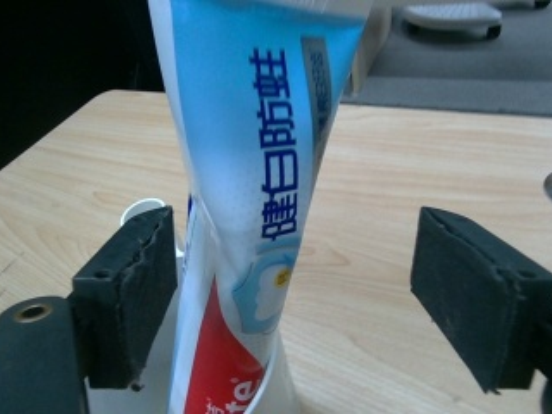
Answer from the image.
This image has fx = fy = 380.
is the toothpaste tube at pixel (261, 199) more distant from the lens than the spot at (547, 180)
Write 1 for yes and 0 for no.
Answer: 0
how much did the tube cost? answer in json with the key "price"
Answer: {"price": "can't tell from the photo"}
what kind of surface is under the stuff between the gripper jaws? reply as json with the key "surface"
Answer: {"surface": "a light wooden tabletop"}
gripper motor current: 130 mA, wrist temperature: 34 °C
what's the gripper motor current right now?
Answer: 130 mA
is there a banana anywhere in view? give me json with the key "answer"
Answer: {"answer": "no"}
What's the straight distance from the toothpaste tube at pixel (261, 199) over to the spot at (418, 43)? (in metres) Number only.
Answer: 1.839
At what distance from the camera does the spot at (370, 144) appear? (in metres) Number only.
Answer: 0.334
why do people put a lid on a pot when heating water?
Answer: a lid keeps the heat in, so the water boils faster.
